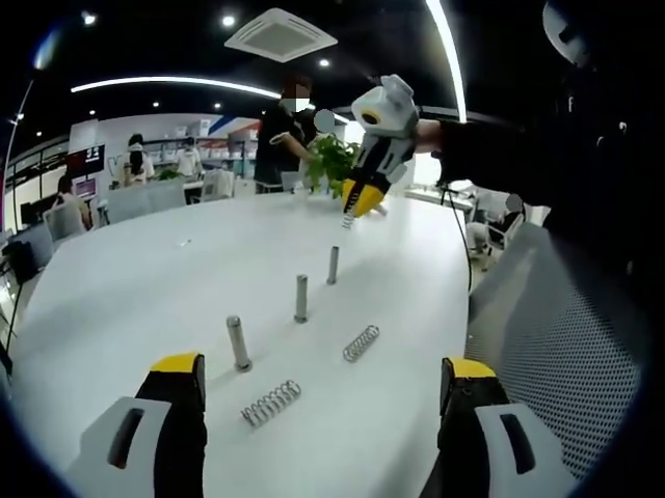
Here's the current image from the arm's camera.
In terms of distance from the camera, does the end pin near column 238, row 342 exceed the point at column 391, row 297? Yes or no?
No
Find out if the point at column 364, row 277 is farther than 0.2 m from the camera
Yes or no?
Yes
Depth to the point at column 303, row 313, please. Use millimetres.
Depth: 248 mm.
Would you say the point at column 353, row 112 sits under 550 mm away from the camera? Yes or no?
Yes
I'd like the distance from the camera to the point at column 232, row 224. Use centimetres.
63.4 cm from the camera.
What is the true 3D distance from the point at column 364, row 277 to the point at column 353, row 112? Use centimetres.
Roughly 26.0 cm in a straight line.
